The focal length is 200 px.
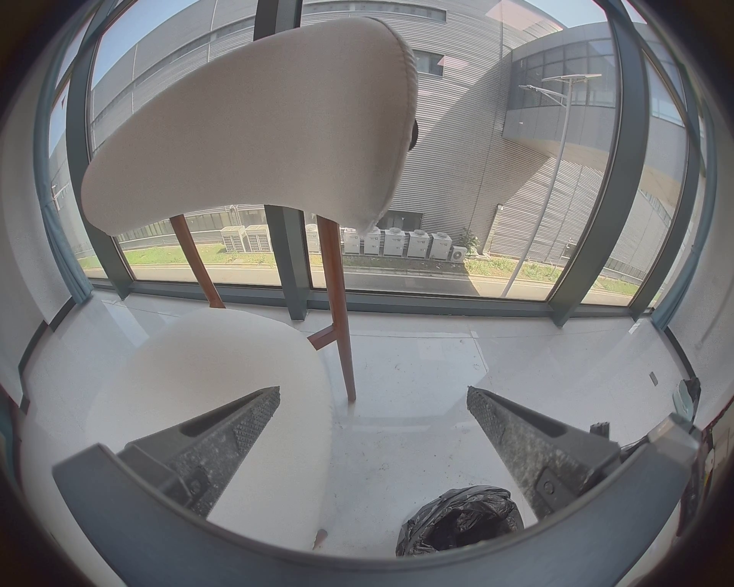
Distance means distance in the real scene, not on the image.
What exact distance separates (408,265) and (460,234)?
250 mm

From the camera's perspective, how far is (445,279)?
0.89 meters

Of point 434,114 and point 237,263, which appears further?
point 237,263

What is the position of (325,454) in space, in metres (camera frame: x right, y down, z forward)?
(-0.047, 0.183, 0.185)

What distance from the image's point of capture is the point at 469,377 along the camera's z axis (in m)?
0.71

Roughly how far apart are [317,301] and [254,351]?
0.66 m

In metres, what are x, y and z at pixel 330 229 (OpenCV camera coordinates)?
(-0.041, -0.072, 0.217)

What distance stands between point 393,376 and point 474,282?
585 mm

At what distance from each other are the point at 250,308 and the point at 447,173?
40.96 inches

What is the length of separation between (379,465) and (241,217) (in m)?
1.04

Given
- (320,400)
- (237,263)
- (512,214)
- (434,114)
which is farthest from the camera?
(237,263)

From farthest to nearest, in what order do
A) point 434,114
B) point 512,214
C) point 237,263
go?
point 237,263 > point 512,214 > point 434,114

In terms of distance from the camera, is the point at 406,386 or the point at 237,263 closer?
the point at 406,386

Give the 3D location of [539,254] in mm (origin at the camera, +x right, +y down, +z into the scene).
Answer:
(828, -187, 757)

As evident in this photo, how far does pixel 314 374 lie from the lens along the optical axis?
255 millimetres

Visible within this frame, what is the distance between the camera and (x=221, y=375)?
22.1 cm

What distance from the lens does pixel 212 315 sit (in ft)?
1.01

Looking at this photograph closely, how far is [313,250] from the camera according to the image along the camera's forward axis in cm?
80.6

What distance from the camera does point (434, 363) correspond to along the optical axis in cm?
76.6

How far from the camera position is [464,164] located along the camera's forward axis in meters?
0.55

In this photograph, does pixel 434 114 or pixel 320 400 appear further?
pixel 434 114

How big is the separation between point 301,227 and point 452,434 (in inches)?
35.65

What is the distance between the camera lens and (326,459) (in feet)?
0.61
